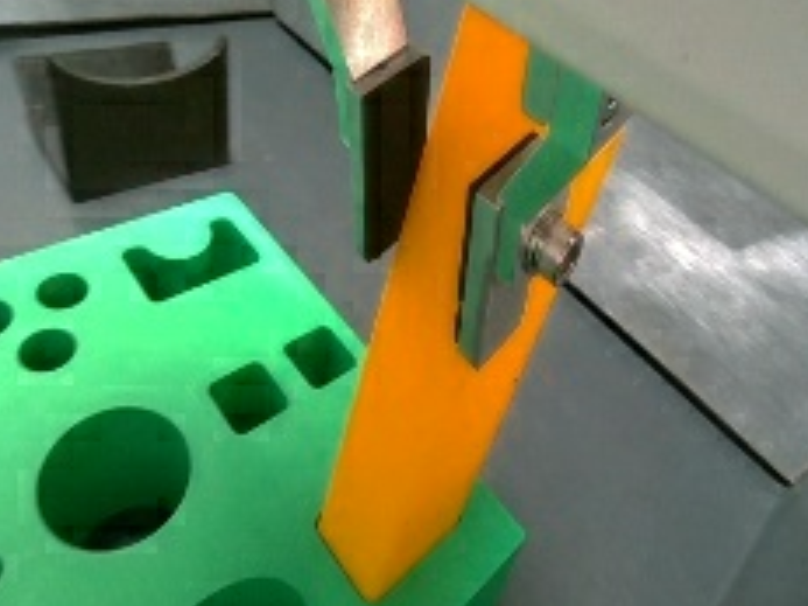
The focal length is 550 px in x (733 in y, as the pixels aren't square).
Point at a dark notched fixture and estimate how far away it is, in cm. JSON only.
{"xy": [138, 113], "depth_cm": 37.7}
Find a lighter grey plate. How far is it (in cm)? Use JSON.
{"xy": [701, 288], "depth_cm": 38.7}
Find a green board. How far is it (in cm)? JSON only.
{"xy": [313, 471], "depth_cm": 22.3}
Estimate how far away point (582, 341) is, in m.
0.398
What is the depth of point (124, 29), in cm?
55.7
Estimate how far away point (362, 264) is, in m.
0.401
